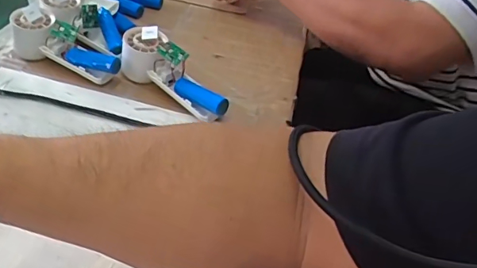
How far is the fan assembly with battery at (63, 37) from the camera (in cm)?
60.7
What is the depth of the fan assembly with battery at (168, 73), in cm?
56.0
